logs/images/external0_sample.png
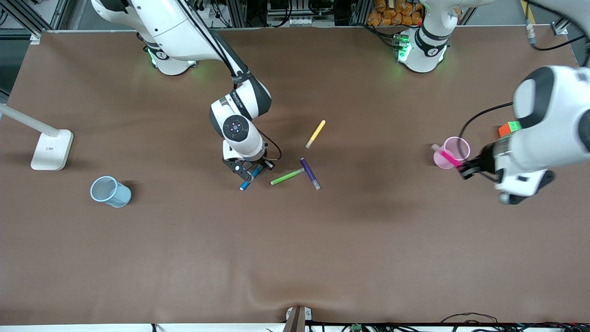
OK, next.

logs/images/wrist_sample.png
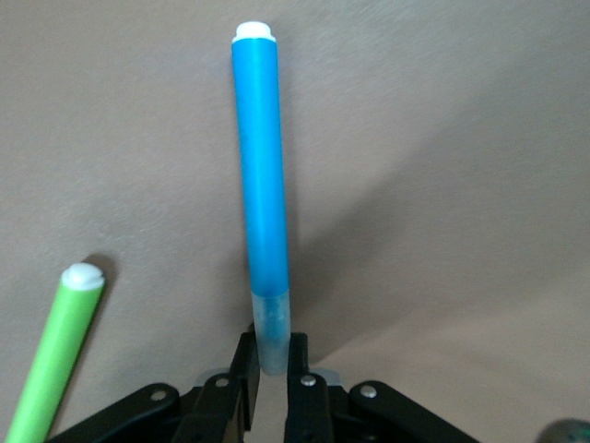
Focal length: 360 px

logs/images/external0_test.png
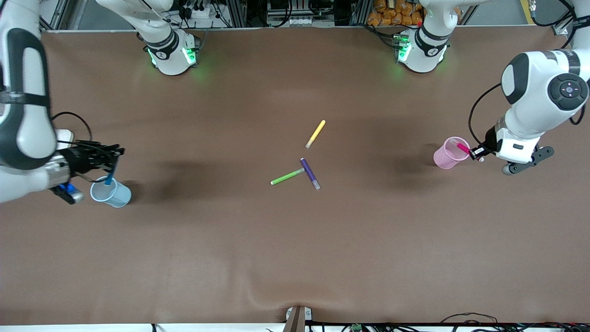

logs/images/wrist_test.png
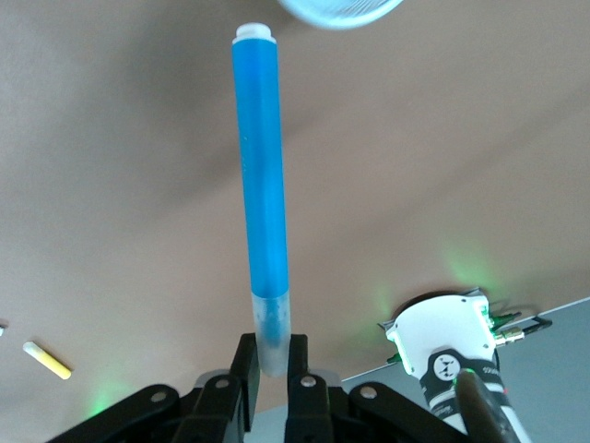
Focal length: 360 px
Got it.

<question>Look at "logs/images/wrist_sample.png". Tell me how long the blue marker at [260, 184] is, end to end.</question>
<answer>13.0 centimetres</answer>
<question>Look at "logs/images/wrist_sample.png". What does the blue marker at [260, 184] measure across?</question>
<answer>1.4 centimetres</answer>
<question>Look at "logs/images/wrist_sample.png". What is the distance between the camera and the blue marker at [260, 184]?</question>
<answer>12.0 centimetres</answer>
